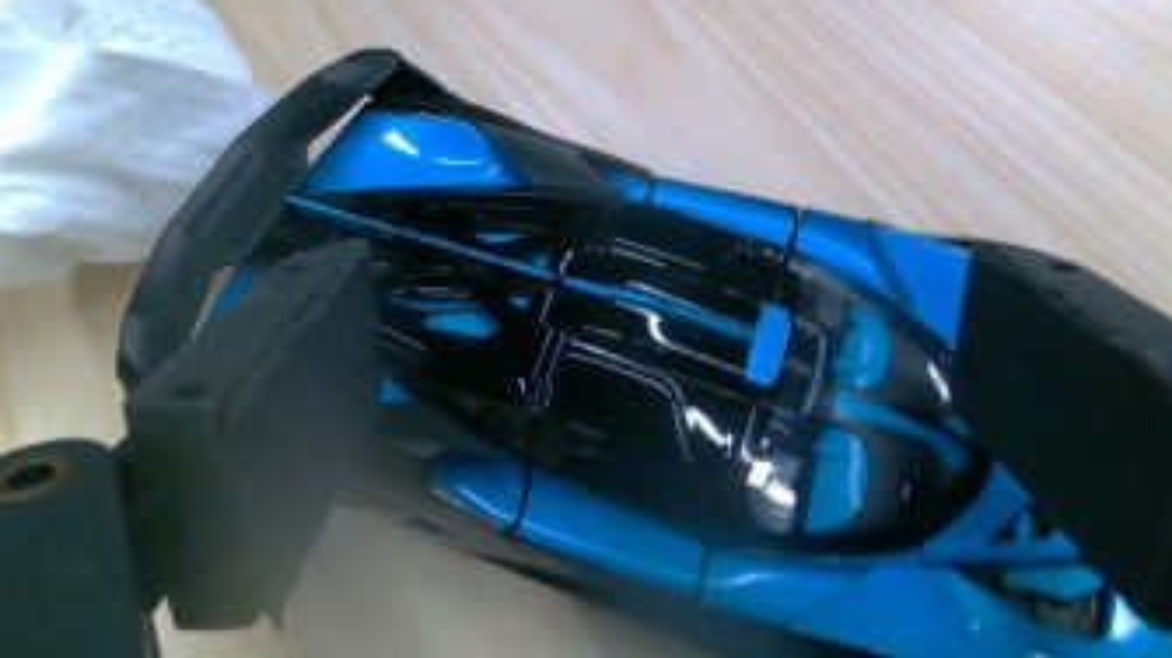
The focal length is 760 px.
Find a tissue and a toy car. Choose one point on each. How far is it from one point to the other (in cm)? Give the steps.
Tissue: pixel (68, 75), depth ≈ 11.3 cm
Toy car: pixel (669, 428), depth ≈ 9.9 cm
Offset in the image plane ≈ 10.2 cm
Depth offset = 11.3 - 9.9 = 1.4 cm
Distance = √(offset in the image plane² + depth offset²) = √(10.2² + 1.4²) = 10.3 cm
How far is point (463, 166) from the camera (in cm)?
11.8
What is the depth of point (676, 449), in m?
0.098
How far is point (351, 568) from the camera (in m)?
0.114
